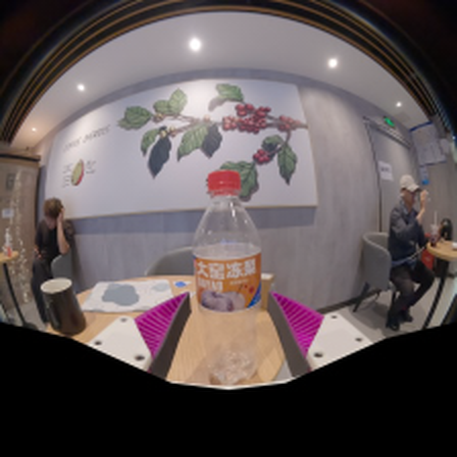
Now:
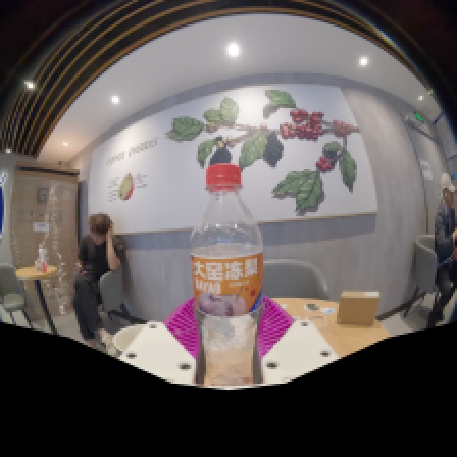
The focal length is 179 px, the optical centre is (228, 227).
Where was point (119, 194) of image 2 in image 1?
[71, 180]
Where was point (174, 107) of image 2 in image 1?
[130, 96]
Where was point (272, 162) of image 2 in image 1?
[209, 152]
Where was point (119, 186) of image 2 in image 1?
[71, 172]
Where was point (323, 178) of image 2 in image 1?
[258, 169]
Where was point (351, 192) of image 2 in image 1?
[288, 185]
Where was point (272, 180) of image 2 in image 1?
[206, 169]
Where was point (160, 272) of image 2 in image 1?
[102, 256]
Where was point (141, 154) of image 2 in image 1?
[93, 141]
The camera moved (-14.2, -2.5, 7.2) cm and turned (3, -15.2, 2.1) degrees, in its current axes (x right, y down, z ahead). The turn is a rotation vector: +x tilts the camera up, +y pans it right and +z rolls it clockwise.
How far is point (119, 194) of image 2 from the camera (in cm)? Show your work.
Match in image 1: (71, 180)
Lens distortion: too large to triangulate
Estimated depth ≈ 155.5 cm
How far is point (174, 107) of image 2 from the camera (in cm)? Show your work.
Match in image 1: (130, 96)
Lens distortion: too large to triangulate
Estimated depth ≈ 136.9 cm
